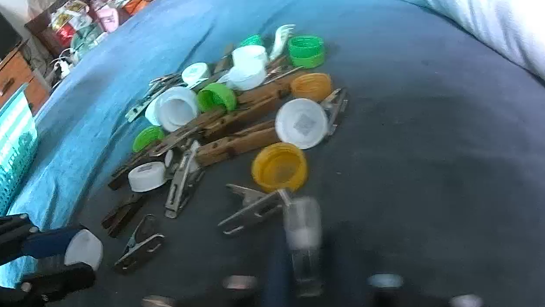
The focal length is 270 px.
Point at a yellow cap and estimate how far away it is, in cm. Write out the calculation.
Position in the image: (279, 166)
Opposite edges: (251, 167), (307, 166)
Size in the image = √((307 − 251)² + (167 − 166)²) = 56 px
Actual size ≈ 3.2 cm
Distance = focal length × actual size ÷ size in the image = 270 × 3.2 ÷ 56 = 15.4 cm
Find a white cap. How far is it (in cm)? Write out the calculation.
Position in the image: (301, 125)
Opposite edges: (276, 113), (328, 133)
Size in the image = √((328 − 276)² + (133 − 113)²) = 56 px
Actual size ≈ 3.3 cm
Distance = focal length × actual size ÷ size in the image = 270 × 3.3 ÷ 56 = 15.9 cm
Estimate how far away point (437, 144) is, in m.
0.14
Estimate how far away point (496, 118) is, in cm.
13.8
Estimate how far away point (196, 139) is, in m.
0.18
